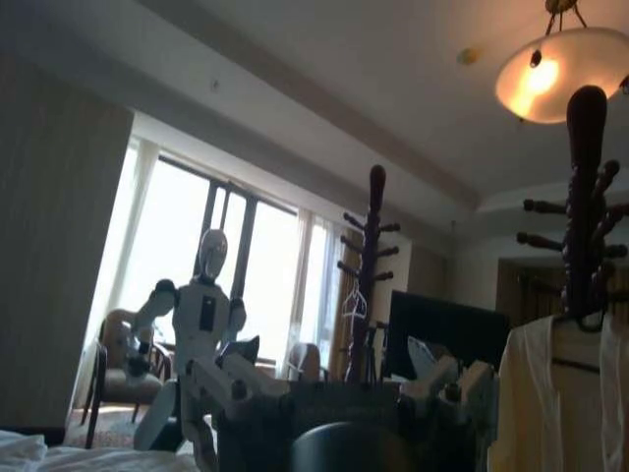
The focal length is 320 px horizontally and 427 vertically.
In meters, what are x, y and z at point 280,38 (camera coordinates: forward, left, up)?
(2.446, 0.301, 1.153)

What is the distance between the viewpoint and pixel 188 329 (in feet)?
5.643

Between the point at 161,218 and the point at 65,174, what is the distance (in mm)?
1410

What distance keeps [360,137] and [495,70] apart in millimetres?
1222

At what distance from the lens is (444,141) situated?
3.228 meters

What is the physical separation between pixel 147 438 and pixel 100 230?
6.036 ft

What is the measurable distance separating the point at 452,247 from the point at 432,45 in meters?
3.706

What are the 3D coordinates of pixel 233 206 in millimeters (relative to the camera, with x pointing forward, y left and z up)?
(4815, 1300, 377)

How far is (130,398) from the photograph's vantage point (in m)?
2.879

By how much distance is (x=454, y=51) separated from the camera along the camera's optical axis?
2245 millimetres

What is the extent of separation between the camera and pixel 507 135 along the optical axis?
9.658ft

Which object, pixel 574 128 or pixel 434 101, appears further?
pixel 434 101

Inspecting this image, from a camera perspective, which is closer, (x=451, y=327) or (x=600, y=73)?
(x=600, y=73)

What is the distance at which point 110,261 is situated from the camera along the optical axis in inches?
141.43

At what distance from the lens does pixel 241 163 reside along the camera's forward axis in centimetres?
367.5

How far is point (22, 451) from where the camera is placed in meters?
1.120

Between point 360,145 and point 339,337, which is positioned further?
point 339,337
